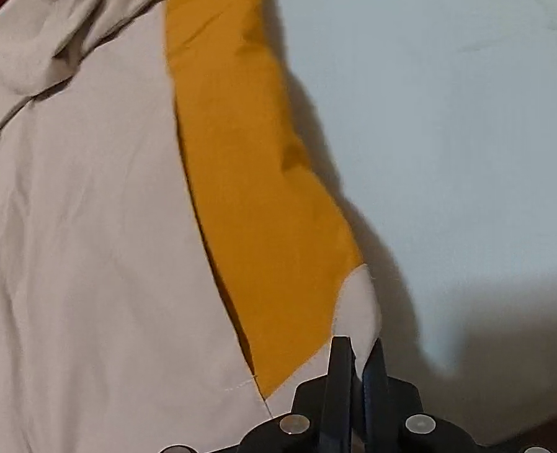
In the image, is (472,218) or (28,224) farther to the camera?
(28,224)

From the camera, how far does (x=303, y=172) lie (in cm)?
17.2

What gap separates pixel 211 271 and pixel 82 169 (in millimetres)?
135

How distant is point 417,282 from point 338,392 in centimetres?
8.0

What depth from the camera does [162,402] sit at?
174 millimetres

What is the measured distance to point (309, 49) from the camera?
0.214 meters

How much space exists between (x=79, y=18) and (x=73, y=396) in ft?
1.104

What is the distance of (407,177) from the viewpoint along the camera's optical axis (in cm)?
16.7

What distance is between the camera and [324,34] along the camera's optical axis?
0.702ft

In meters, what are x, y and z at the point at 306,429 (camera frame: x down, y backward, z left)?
(0.043, -0.073, -0.004)

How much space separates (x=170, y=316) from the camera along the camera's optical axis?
7.30 inches

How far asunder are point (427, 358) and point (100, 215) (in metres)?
0.202

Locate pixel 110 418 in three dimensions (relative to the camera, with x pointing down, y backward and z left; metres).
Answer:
(0.106, -0.185, 0.102)

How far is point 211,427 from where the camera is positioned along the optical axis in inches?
6.26

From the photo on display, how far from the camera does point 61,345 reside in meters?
0.211

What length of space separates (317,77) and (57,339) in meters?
0.228

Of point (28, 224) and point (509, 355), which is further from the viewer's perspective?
point (28, 224)

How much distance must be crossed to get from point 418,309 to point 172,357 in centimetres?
12.0

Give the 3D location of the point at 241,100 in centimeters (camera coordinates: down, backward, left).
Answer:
(-6.7, -19.7, 2.1)

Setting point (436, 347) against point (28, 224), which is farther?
point (28, 224)

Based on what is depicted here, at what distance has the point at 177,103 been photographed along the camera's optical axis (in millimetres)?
226

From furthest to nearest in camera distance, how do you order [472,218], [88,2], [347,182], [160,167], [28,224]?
[88,2]
[28,224]
[160,167]
[347,182]
[472,218]

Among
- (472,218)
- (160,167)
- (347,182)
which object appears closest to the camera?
(472,218)
